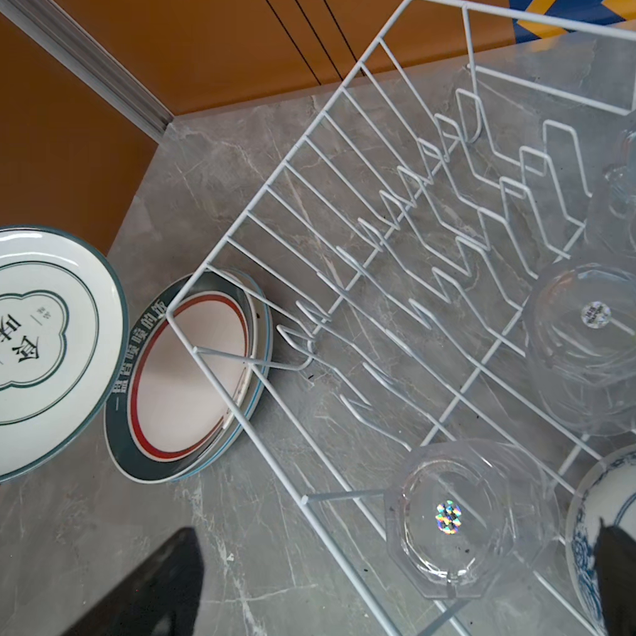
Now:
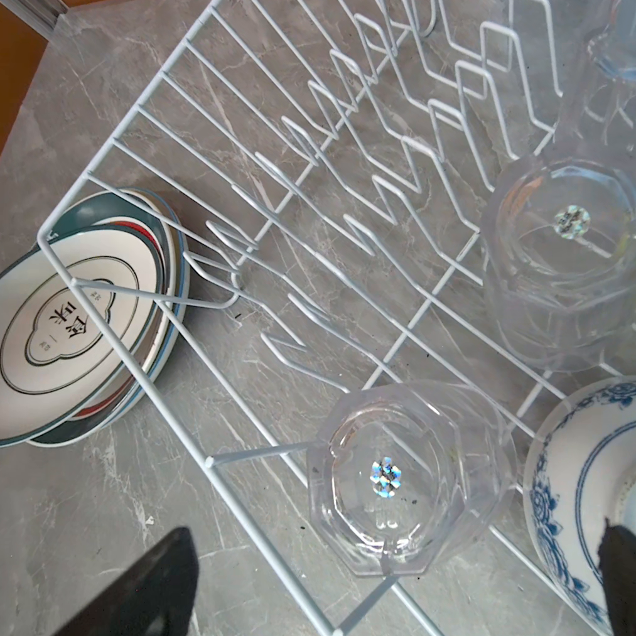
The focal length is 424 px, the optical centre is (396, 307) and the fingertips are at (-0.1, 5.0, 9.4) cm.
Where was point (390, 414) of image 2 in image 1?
[451, 465]
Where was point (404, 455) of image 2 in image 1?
[460, 505]
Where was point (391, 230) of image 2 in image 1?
[444, 306]
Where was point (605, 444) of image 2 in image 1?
[634, 499]
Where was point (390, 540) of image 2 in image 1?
[452, 570]
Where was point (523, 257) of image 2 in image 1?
[557, 341]
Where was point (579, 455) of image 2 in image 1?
[611, 508]
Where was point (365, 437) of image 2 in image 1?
[428, 486]
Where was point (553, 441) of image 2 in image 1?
[589, 496]
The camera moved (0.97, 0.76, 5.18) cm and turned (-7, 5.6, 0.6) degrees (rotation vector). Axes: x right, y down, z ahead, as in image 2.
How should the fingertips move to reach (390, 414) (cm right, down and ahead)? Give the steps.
Match in image 1: (451, 465)
Lens distortion: small, but non-square pixels can throw off triangulation
Depth by eye ≈ 16.6 cm
Right of the camera ≈ -0.2 cm
Down from the camera ≈ 3.9 cm
From the fingertips = (right, down, depth) − fingertips = (-0.2, 3.9, 16.6) − (-0.1, 5.0, 9.4) = (-0.1, -1.1, 7.2) cm
Is that point where the fingertips would close? no
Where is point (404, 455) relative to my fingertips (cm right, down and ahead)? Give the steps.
Match in image 1: (460, 505)
Lens distortion: small, but non-square pixels can throw off triangulation
Depth by eye ≈ 16.2 cm
Right of the camera ≈ 0.3 cm
Down from the camera ≈ 5.3 cm
From the fingertips = (right, down, depth) − fingertips = (0.3, 5.3, 16.2) − (-0.1, 5.0, 9.4) = (0.4, 0.3, 6.8) cm
Is that point where the fingertips would close? no
